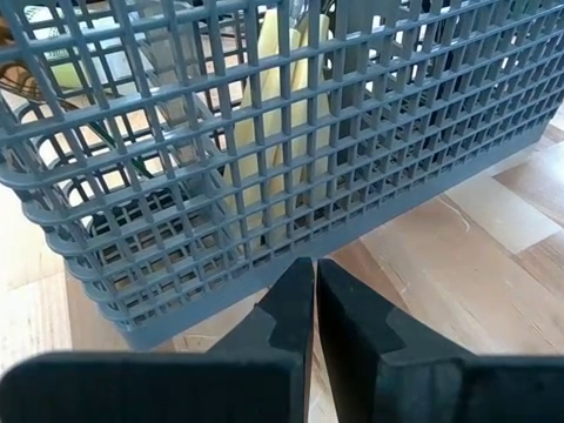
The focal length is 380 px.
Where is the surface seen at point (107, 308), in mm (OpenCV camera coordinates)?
(-70, 39, 153)

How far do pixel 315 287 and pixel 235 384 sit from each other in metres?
0.059

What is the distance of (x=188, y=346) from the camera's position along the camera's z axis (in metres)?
0.176

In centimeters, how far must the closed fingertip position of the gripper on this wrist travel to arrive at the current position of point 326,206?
8.3

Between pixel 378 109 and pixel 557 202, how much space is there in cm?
15.1

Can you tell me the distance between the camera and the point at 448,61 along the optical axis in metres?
0.165

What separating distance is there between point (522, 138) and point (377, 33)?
18.3 cm

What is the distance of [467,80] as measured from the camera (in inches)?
6.91

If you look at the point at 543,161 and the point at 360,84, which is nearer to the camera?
the point at 360,84

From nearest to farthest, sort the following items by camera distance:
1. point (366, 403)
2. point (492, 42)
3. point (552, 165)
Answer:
1. point (366, 403)
2. point (492, 42)
3. point (552, 165)

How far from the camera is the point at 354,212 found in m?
0.203

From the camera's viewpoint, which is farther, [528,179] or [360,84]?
[528,179]

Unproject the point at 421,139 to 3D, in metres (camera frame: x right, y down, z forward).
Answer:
(0.069, -0.036, 0.189)

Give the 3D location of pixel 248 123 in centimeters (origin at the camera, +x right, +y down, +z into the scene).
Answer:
(-1.2, -3.1, 13.6)

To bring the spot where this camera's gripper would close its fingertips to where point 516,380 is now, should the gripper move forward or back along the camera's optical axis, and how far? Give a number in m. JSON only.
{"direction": "back", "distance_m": 0.075}

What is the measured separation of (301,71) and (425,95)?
0.240 feet

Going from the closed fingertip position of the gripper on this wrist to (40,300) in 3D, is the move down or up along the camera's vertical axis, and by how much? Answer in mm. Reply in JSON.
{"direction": "down", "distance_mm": 28}

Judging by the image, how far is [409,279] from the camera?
0.197 meters

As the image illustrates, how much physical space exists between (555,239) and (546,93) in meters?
0.089

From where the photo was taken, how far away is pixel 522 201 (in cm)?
23.4

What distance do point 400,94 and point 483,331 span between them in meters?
0.114

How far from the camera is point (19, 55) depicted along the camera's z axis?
88 millimetres

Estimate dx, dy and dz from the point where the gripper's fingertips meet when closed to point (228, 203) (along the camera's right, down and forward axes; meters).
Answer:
(-0.032, -0.021, 0.045)

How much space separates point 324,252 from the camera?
0.683ft

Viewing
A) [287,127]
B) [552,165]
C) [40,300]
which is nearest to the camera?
[287,127]

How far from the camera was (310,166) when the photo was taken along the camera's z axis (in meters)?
0.160

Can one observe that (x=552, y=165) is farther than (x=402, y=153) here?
Yes
